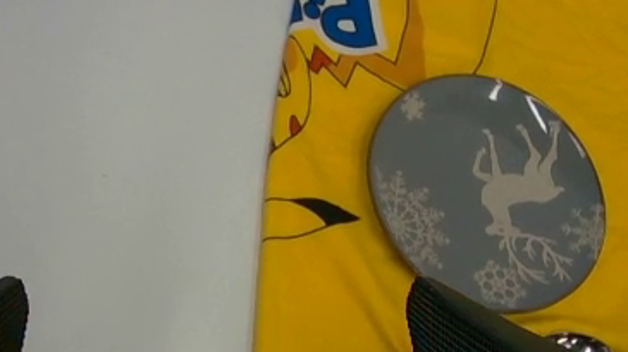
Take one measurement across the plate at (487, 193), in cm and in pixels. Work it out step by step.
Actual span ≈ 21.1 cm
Opposite edges: (373, 135), (600, 243)
Apparent span = √((600 - 373)² + (243 - 135)²) = 251 px
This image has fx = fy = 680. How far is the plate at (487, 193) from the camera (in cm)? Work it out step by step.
Depth = focal length · actual span / apparent span = 680 · 21.1 / 251 = 57.2 cm
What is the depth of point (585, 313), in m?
0.55
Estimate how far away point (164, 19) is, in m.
0.58
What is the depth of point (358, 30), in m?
0.61
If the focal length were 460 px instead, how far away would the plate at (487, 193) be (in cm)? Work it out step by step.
Depth = focal length · actual span / apparent span = 460 · 21.1 / 251 = 38.7 cm
